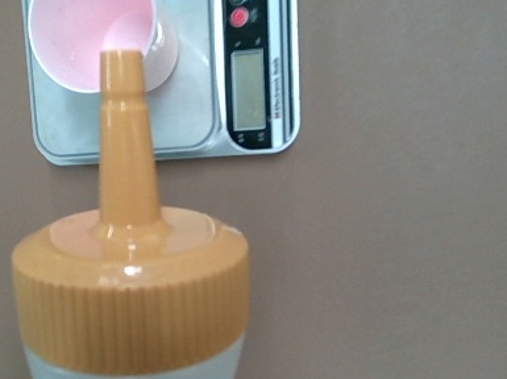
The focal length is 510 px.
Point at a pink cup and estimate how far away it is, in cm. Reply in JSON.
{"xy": [94, 4], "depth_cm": 31.1}
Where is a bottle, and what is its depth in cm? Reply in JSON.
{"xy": [132, 287], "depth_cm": 8.4}
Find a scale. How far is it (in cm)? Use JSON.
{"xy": [228, 101], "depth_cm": 36.9}
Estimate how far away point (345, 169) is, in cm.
37.4
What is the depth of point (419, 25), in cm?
34.8
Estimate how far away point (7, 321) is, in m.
0.471
